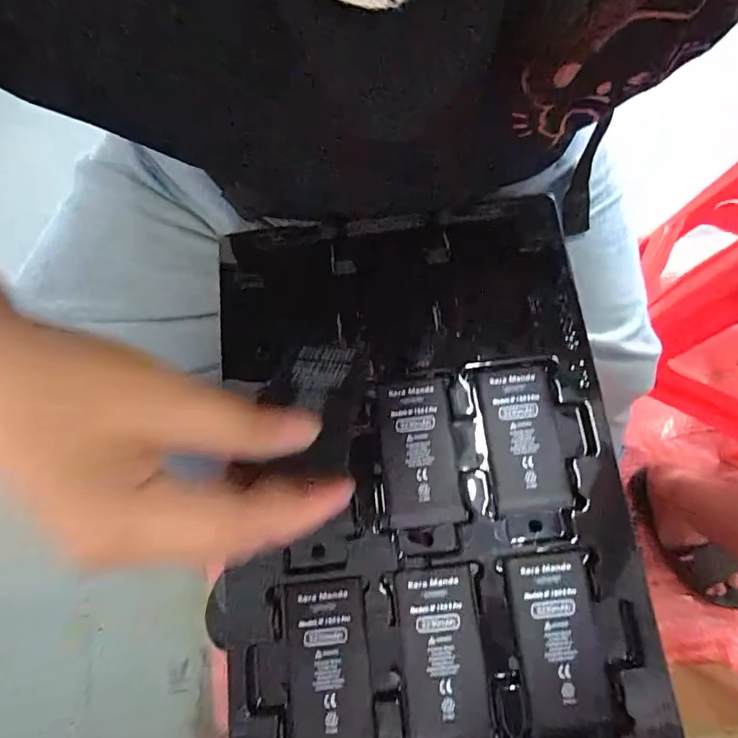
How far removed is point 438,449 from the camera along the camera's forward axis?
10.80 inches

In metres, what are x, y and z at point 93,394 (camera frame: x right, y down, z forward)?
(-0.085, 0.008, 0.152)

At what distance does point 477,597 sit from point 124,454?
194 millimetres

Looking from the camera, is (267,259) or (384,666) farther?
(267,259)

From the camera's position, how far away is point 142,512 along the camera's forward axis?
14.0cm

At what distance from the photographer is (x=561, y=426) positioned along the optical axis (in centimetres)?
27.0

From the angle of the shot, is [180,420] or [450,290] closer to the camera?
[180,420]

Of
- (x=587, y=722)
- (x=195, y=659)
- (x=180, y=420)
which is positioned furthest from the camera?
(x=195, y=659)

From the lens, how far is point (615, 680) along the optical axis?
0.229m

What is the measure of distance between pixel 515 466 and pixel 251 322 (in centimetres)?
18.7

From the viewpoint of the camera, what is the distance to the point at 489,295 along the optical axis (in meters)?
0.301

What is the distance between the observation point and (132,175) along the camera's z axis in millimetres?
381

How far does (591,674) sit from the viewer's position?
0.758 feet

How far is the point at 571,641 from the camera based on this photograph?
0.776 feet

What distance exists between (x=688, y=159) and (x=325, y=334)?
0.793 m

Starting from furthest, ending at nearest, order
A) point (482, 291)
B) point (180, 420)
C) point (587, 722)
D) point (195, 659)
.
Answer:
1. point (195, 659)
2. point (482, 291)
3. point (587, 722)
4. point (180, 420)

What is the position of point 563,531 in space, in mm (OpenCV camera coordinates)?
(108, 91, 254)

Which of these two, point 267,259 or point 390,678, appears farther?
point 267,259

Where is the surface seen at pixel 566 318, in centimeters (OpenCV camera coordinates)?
(12.3, -3.1, 28.6)

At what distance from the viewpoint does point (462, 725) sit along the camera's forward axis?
232mm

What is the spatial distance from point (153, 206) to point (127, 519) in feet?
1.026

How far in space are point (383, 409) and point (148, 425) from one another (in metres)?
0.153

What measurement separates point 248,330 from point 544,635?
0.247 m
